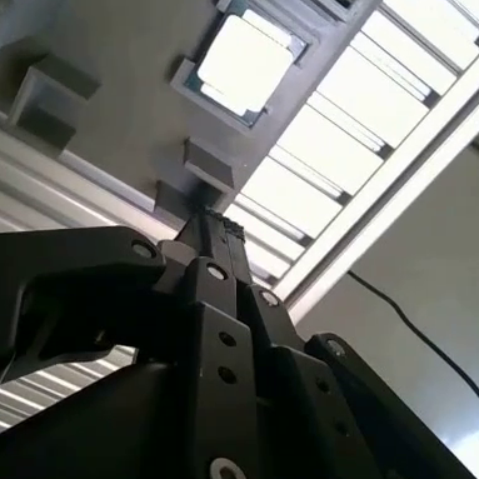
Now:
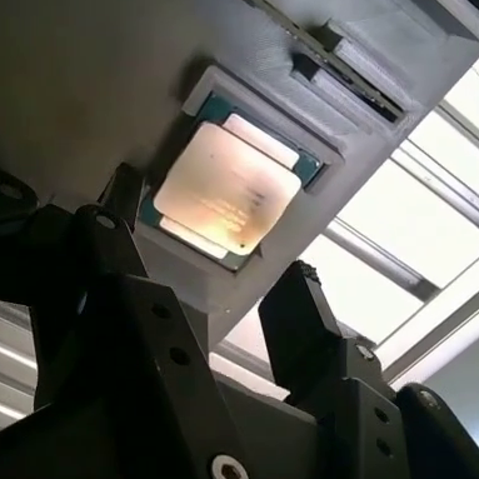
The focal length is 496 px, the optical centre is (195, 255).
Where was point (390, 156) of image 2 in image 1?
[350, 44]
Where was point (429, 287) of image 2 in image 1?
[388, 148]
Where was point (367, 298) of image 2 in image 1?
[342, 156]
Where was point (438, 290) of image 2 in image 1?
[392, 150]
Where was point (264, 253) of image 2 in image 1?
[270, 111]
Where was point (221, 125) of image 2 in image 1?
[241, 17]
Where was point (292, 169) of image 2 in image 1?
[287, 48]
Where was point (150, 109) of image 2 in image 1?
[195, 11]
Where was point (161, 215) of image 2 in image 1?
[203, 82]
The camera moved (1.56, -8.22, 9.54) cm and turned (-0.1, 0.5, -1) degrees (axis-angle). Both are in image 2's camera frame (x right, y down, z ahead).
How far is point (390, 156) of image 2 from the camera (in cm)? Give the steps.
Same point in image 1: (350, 44)
Lens distortion: small
Without the rotation = (350, 44) rotated by (0.1, -0.5, 1) degrees = (349, 46)
Parallax in y = 46 - 156 = -110 px
Pixels from centre = 46 - 255 = -209 px
Depth = (focal length · move down - pixels from centre · move ahead) / parallax = (496 · (-8.22) - (-209) · 9.54) / (-110) = (-4077.12 - (-1993.86)) / (-110) = -2083.26 / (-110) = 18.9 cm
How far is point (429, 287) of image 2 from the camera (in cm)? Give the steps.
Same point in image 1: (388, 148)
Lens distortion: small
Without the rotation = (388, 148) rotated by (0.1, -0.5, 1) degrees = (385, 151)
Parallax in y = 151 - 287 = -136 px
Pixels from centre = 151 - 255 = -104 px
Depth = (focal length · move down - pixels from centre · move ahead) / parallax = (496 · (-8.22) - (-104) · 9.54) / (-136) = (-4077.12 - (-992.16)) / (-136) = -3084.96 / (-136) = 22.7 cm
